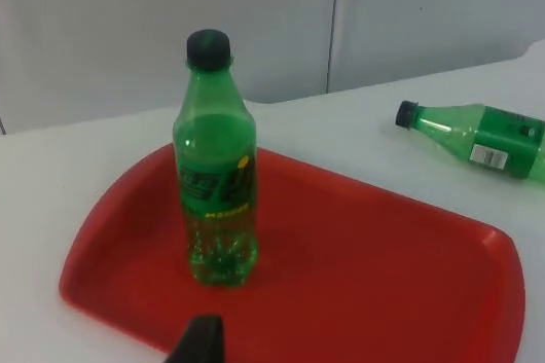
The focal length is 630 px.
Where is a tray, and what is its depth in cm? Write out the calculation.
Location: (372, 276)
Opposite edges: (87, 219), (514, 362)
Apparent span = √((514 − 87)² + (362 − 219)²) = 450 px
Actual span ≈ 38.0 cm
Depth = focal length × actual span ÷ apparent span = 630 × 38.0 ÷ 450 = 53.2 cm
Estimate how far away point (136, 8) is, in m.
0.657
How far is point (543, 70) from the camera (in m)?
0.796
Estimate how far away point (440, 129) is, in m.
0.661
